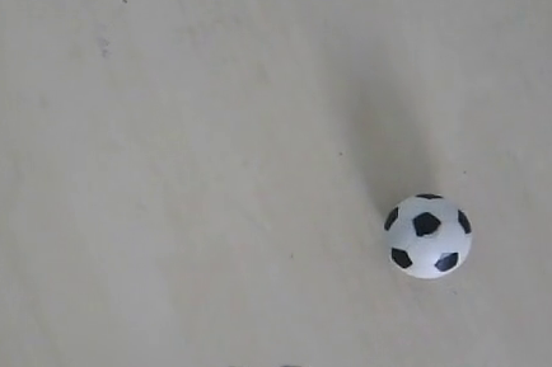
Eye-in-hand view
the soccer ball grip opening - 3.1 cm
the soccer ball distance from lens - 24.4 cm
